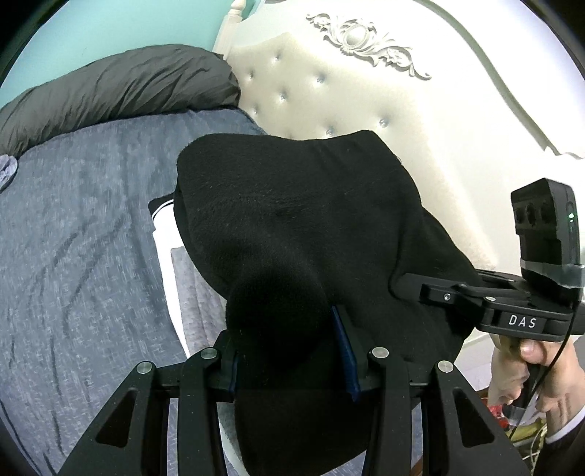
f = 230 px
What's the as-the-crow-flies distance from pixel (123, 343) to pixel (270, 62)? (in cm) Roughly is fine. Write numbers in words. Seventy-five centimetres.
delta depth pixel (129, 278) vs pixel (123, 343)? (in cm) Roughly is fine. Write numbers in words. Six centimetres.
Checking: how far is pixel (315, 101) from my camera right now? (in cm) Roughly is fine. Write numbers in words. Forty-five centimetres.
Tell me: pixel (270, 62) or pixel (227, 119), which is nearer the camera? Pixel (270, 62).
